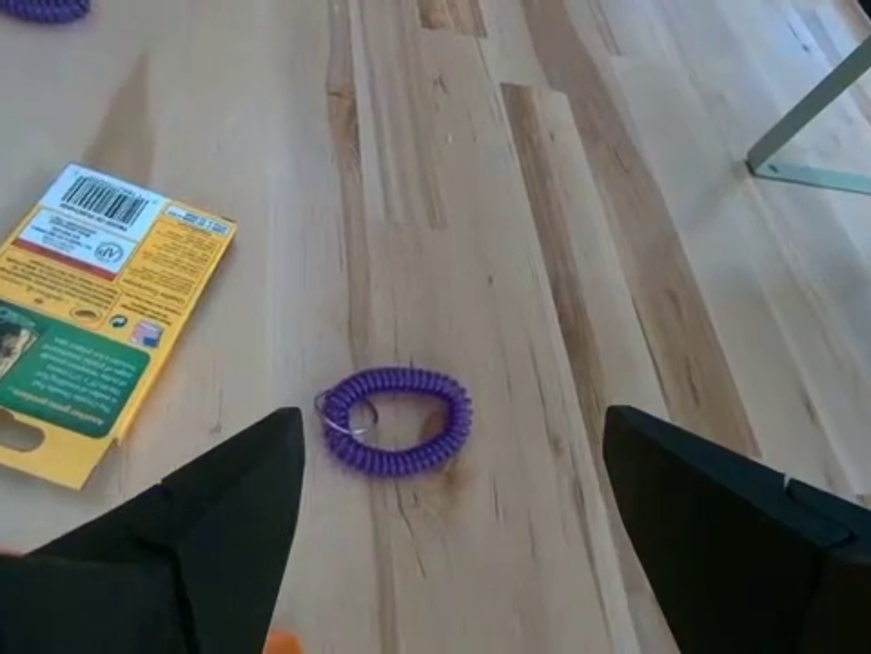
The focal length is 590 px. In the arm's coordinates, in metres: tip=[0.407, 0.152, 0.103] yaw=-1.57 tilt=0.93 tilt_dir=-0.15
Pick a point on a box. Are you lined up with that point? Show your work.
Box: pixel (19, 387)
Where the gripper would land if it went straight down: (380, 544)
Error right in the image ≈ -0.122 m
Error up in the image ≈ 0.039 m
Image right, in the arm's axes = (cos(yaw), sin(yaw)) = (cos(-1.57), sin(-1.57)) = (0.001, -1.000)
Image up, in the arm's axes = (-sin(yaw), cos(yaw)) = (1.000, 0.001)
Move = error right · image right + error up · image up = -0.122 · (0.001, -1.000) + 0.039 · (1.000, 0.001) = (0.039, 0.122) m
Target = tip + move = (0.407, 0.152) + (0.039, 0.122) = (0.446, 0.274) m
Length of the move = √(0.039² + 0.122²) = 0.128 m
Lined up (within 0.02 m)? 0.128 ≥ 0.02, so no
